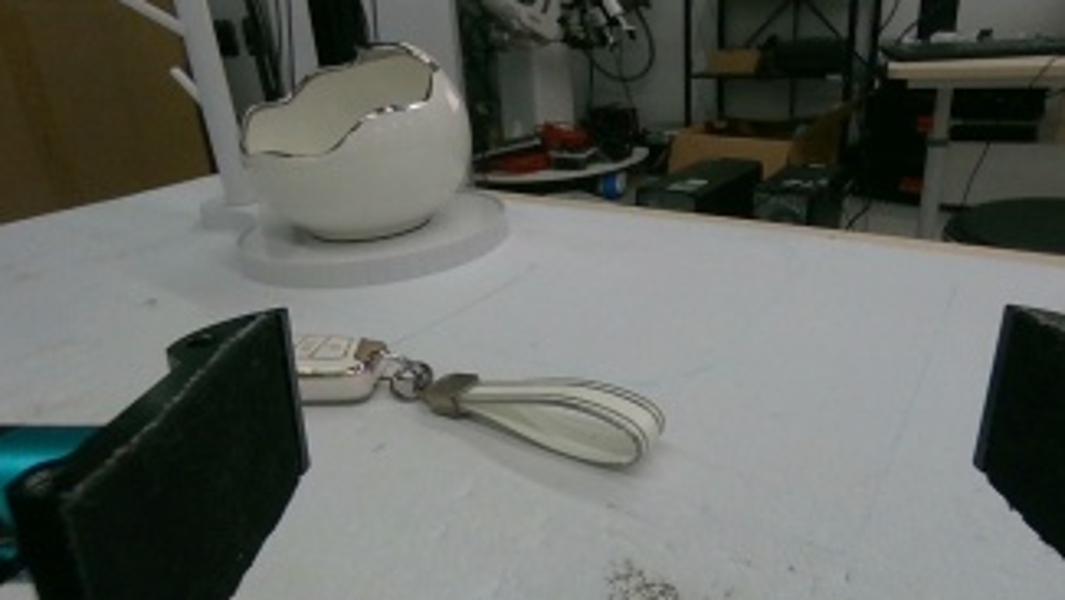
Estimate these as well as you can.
Would a gripper starting at the left edge of the image have less or more risk of hitting the key fob than one at the right edge?
=> more
Would turning the camera left swing it away from or toward the key fob?
=> toward
